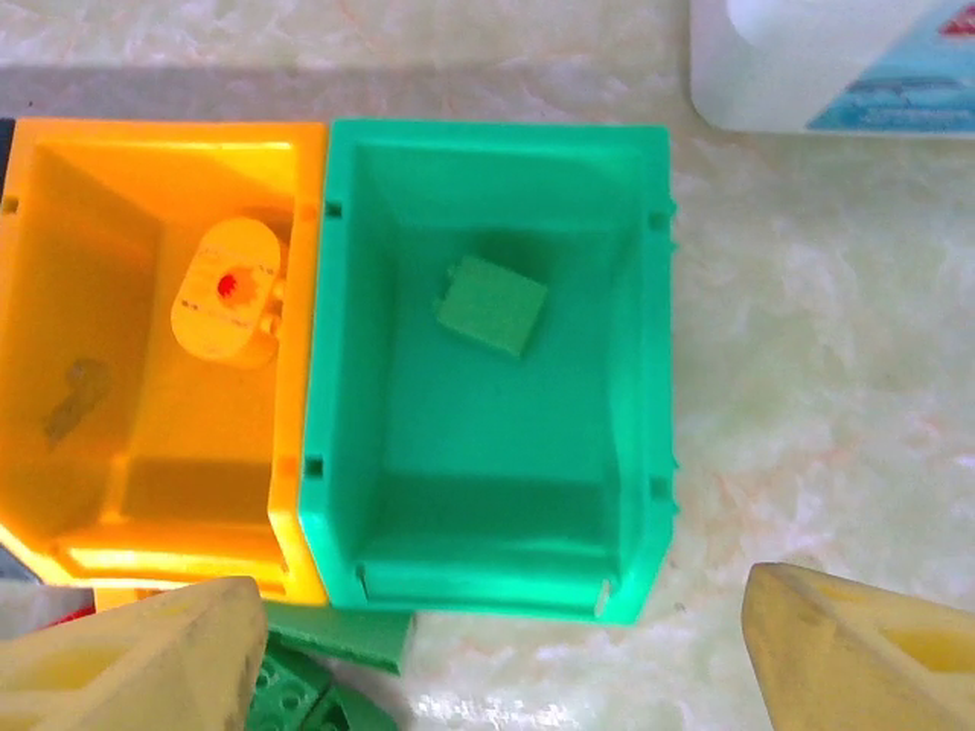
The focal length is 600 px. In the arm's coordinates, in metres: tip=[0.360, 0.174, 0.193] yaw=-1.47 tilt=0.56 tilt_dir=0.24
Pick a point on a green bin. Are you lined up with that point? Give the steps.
Green bin: at (488, 571)
Going straight down, the gripper lands at: (534, 495)
Offset right in the image ~ -0.018 m
Offset up in the image ~ -0.024 m
Image right, in the arm's axes = (cos(yaw), sin(yaw)) = (cos(-1.47), sin(-1.47)) = (0.101, -0.995)
Image up, in the arm's axes = (-sin(yaw), cos(yaw)) = (0.995, 0.101)
Move = offset right * image right + offset up * image up = -0.018 * (0.101, -0.995) + (-0.024) * (0.995, 0.101) = (-0.026, 0.015) m
Goal = tip + move = (0.360, 0.174) + (-0.026, 0.015) = (0.334, 0.189) m
Distance to move = sqrt((-0.026)**2 + 0.015**2) = 0.030 m
Lined up (within 0.02 m)? 0.030 >= 0.02, so no
